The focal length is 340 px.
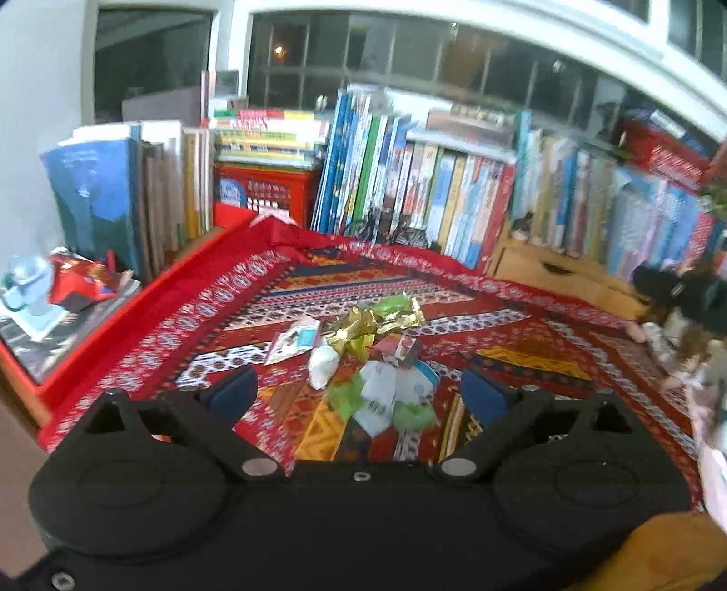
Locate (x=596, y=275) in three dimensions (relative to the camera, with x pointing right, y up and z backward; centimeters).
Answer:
(47.2, 2.5, -56.6)

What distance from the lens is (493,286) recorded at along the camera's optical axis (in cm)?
61.3

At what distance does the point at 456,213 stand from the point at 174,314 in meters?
0.52

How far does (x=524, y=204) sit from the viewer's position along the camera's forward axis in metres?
0.59

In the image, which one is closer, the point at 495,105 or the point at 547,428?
the point at 547,428

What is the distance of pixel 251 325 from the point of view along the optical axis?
1.464 feet

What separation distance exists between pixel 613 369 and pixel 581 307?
0.16 meters

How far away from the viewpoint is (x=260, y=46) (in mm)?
747

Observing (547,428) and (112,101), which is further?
(112,101)

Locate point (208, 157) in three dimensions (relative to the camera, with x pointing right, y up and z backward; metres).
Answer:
(-0.298, 0.254, -0.584)

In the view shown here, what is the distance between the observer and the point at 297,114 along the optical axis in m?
0.57

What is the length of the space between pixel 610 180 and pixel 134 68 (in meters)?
1.01

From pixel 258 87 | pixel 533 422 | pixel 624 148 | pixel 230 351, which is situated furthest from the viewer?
pixel 258 87

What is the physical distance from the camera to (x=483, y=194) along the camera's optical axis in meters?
0.59

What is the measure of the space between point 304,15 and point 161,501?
1.02m

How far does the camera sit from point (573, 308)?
1.904 feet

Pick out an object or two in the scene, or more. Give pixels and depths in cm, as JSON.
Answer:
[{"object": "trash", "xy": [377, 364], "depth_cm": 33.5}, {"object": "red patterned cloth", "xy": [523, 359], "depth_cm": 46.3}]

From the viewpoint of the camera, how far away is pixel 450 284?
1.991 feet
